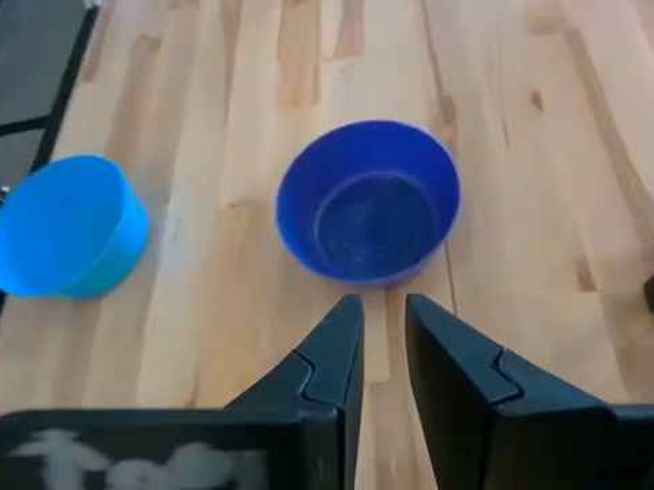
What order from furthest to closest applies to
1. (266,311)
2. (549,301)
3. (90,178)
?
(90,178) → (266,311) → (549,301)

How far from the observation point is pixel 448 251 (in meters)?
0.298

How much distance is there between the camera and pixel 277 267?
0.328m

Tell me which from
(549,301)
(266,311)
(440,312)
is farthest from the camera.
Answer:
(266,311)

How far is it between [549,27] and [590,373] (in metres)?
0.280

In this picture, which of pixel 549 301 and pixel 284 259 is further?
pixel 284 259

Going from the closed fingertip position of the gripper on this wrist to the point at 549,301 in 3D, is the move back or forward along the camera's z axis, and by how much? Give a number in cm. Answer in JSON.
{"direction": "forward", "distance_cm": 15.8}

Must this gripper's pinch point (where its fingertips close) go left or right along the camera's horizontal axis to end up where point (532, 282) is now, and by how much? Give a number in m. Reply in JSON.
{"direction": "right", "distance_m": 0.114}

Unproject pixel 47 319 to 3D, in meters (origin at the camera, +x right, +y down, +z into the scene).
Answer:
(-0.222, 0.059, 0.362)

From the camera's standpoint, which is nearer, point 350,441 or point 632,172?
point 350,441

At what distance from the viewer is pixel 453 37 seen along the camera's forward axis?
37.8 cm

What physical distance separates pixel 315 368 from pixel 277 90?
0.375m

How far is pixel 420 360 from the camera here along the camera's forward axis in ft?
0.302

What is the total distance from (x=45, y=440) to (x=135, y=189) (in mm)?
396

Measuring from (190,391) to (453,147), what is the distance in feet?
0.843

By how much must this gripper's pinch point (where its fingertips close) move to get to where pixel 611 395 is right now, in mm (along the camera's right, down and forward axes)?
(142, 66, 129)

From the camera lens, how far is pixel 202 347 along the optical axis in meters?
0.316

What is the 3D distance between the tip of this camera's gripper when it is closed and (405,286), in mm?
191

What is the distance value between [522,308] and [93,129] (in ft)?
1.383

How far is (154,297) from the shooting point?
34.4 cm

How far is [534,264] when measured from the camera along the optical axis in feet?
0.913

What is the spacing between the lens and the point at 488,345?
0.076 m

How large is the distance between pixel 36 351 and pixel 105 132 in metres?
0.211

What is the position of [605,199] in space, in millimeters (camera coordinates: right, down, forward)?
(185, -30, 284)

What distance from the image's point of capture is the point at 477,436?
6.4 centimetres

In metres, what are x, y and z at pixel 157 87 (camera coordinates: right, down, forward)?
(-0.169, -0.157, 0.449)

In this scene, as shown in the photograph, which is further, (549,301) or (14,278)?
(14,278)
